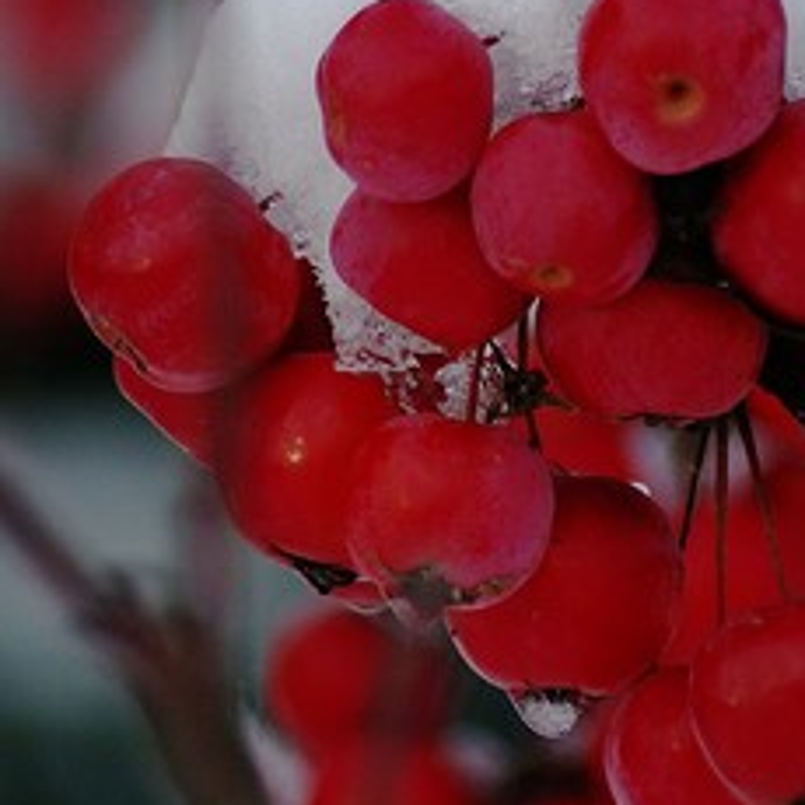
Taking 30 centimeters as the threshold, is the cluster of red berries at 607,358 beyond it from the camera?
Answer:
no
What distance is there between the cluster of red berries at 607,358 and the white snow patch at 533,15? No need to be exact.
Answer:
around 2 centimeters
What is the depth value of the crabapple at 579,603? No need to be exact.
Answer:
around 22 centimeters
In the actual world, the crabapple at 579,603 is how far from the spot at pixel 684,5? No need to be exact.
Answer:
around 4 centimeters
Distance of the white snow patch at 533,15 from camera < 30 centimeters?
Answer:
yes
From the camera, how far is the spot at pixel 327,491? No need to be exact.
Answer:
around 22 centimeters
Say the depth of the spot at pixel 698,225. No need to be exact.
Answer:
around 22 centimeters
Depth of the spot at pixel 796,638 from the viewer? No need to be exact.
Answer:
around 22 centimeters
